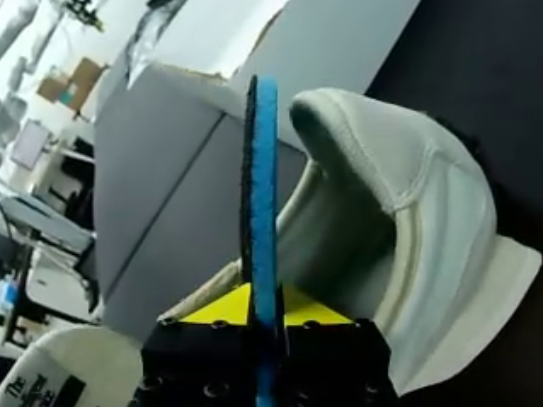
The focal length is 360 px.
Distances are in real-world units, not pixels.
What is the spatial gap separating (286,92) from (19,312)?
196.1 cm

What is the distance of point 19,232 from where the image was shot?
178.3cm

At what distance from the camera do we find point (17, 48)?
10.486 feet

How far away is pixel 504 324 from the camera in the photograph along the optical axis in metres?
0.134

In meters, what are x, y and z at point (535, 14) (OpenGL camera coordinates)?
(0.177, 0.118, -0.167)

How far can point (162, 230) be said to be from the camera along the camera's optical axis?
0.439 meters

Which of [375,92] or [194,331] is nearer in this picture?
[194,331]

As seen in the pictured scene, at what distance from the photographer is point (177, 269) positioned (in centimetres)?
37.1

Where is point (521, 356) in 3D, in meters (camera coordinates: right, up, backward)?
(0.109, -0.072, -0.121)

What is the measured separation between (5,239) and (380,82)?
8.076 ft

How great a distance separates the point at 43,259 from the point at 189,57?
212.7cm

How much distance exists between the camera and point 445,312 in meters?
0.107

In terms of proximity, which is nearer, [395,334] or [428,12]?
[395,334]

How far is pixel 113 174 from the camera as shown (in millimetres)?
762

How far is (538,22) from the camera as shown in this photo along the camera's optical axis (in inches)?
6.44

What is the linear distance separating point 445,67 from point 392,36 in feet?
0.205

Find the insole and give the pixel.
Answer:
(259, 200)

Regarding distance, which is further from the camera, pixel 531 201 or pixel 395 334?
pixel 531 201
